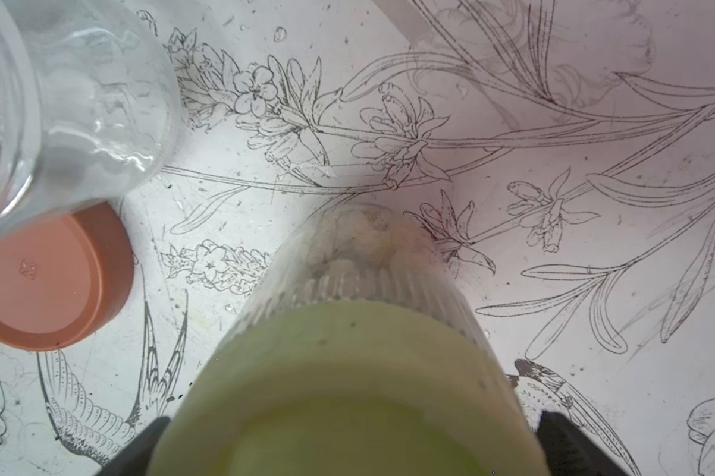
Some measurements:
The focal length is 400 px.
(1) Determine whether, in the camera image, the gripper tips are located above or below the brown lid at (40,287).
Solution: Below
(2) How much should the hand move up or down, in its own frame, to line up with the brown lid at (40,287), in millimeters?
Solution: 30 down
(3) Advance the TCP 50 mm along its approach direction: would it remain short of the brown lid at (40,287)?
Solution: Yes
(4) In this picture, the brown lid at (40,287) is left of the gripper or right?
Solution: left
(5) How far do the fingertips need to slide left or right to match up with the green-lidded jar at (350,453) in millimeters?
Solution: 2 to the left
